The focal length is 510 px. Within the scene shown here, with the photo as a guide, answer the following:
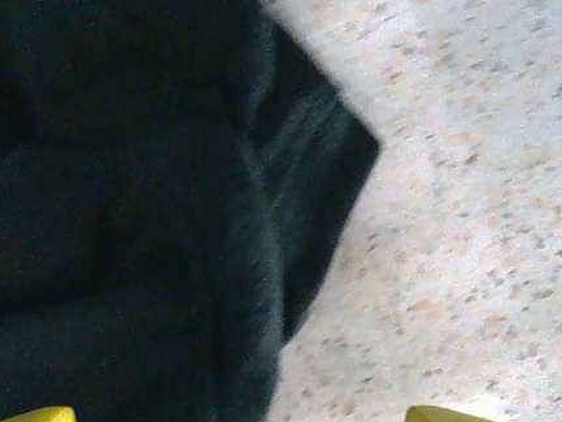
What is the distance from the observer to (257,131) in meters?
0.15

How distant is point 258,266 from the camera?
128 mm

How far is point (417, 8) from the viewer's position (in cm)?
14.9

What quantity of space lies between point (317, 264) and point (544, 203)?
6.7cm

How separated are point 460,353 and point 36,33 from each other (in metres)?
0.16

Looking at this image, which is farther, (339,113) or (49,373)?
(339,113)

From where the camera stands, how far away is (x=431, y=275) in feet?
0.52

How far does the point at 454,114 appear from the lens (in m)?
0.15

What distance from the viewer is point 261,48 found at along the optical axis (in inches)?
5.61

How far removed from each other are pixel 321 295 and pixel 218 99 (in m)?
0.07

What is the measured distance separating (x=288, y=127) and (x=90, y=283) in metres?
0.07

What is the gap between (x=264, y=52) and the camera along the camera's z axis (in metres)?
0.14

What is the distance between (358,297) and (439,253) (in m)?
0.03

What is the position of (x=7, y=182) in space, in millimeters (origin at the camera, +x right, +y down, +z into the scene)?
(-81, -9, 144)

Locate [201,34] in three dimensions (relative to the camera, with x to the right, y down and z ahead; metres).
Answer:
(-0.022, -0.049, 0.143)

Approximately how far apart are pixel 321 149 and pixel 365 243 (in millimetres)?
31

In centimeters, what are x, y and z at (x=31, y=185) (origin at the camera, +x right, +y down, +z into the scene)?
(-7.3, -0.8, 14.3)

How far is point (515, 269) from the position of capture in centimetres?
15.6

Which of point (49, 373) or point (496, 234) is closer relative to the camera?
point (49, 373)

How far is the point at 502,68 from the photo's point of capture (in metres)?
0.15
